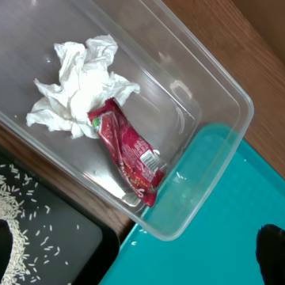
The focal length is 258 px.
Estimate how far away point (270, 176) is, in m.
0.421
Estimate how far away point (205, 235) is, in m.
0.378
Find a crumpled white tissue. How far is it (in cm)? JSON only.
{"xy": [79, 87], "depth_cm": 27.4}
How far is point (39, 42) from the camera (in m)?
0.310
